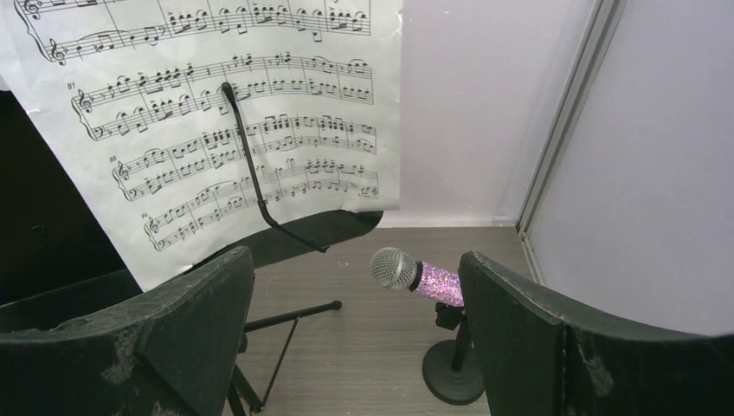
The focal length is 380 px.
Tell me the distance from the camera to the point at (122, 311). Give it in inches. Close to 3.3 inches.
Depth-wise, how much farther is the point at (569, 47) than the point at (457, 285) in inches? 6.4 inches farther.
Find the distance between the point at (137, 372) and the point at (569, 47). Give it in inches. It comes to 29.5 inches.
